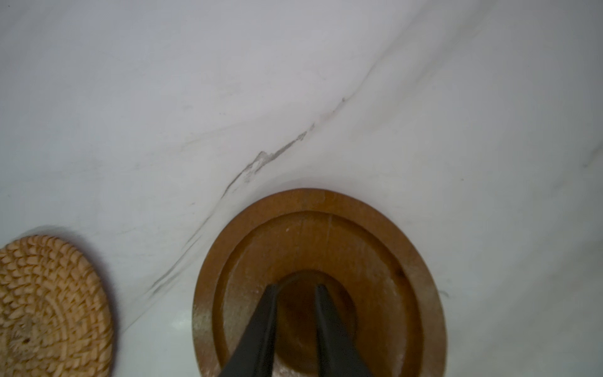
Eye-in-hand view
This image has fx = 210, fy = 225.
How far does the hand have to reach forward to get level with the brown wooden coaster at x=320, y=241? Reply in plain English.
0.012m ahead.
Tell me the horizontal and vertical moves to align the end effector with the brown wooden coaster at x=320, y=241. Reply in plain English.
Shift 0.011m right and 0.022m up.
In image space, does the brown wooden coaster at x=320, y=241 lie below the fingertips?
No.
